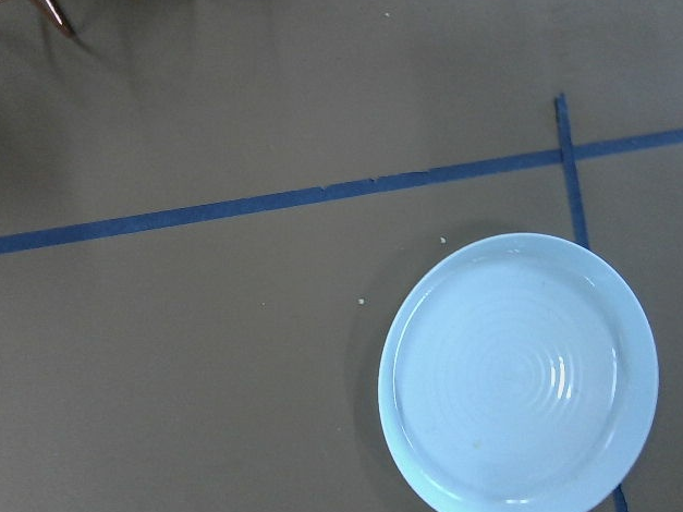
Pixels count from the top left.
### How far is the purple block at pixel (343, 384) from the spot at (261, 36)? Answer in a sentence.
I can't see the purple block here.

### Determine whether the spot at (342, 361) is positioned at a distance of less than 60 cm from the camera. Write 1 for yes and 0 for no.
1

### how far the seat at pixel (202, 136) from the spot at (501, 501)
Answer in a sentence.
The camera can't see the seat from here.

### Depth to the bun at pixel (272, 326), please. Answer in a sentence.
I'd need a view that shows the bun, and this one doesn't.

